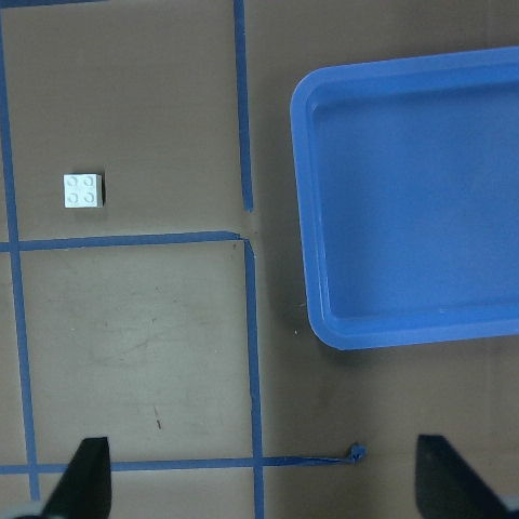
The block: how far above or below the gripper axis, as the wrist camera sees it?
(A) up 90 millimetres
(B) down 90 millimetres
A
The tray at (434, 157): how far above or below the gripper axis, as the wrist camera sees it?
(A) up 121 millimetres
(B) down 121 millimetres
A
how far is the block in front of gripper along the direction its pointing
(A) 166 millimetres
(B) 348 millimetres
B
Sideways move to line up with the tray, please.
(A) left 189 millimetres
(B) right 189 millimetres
B
